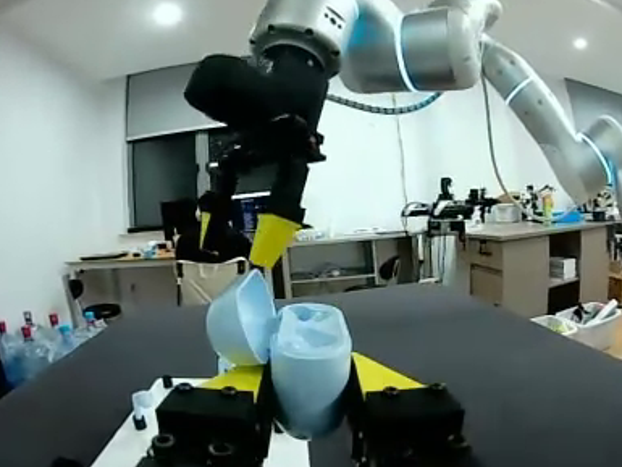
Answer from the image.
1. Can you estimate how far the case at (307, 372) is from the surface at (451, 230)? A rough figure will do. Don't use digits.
Two hundred fifteen centimetres.
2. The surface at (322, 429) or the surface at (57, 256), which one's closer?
The surface at (322, 429).
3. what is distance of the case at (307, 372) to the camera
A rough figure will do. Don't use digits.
Nine centimetres.
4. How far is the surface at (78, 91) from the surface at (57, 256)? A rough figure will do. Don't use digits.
One hundred forty-eight centimetres.
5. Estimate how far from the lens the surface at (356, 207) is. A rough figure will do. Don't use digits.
Two hundred eighty-nine centimetres.
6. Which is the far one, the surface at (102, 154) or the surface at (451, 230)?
The surface at (102, 154).
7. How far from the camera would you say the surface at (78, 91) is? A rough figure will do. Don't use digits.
Two hundred thirty-three centimetres.
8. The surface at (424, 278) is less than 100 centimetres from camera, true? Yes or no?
No.
